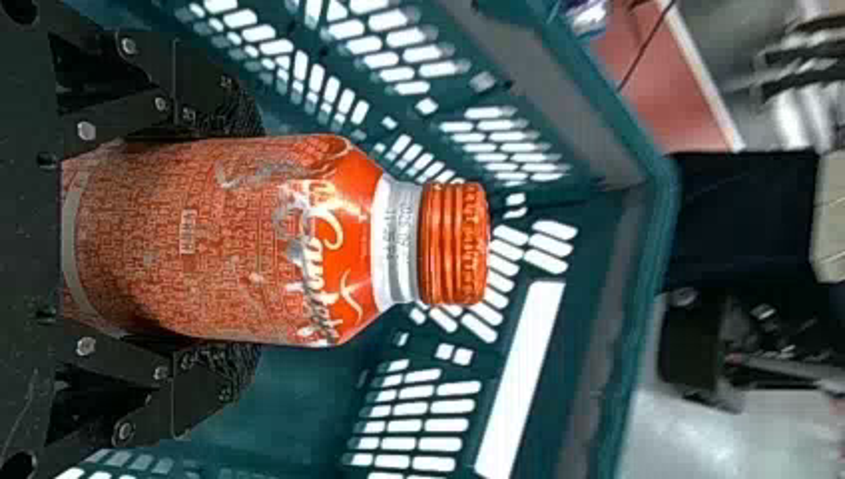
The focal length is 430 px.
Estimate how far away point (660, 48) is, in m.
2.516
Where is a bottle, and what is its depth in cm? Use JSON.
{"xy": [220, 240], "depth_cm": 12.2}
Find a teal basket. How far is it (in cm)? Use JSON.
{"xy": [618, 398], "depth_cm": 23.9}
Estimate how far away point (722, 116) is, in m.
3.043
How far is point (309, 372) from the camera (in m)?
0.385
